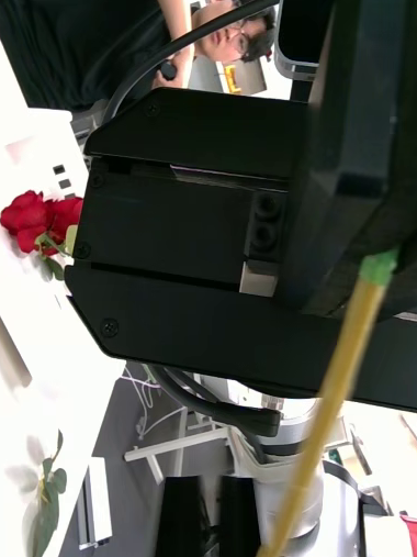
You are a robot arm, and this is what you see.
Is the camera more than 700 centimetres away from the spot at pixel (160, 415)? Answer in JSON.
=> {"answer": false}
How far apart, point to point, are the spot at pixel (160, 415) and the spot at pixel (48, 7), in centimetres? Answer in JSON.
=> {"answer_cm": 305.5}
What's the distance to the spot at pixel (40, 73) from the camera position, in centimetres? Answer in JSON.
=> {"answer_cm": 118.3}
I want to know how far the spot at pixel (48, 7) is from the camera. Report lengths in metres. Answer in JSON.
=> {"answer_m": 1.126}
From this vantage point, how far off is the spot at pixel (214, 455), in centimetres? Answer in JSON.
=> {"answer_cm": 468.2}
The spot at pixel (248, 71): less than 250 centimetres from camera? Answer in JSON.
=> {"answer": false}
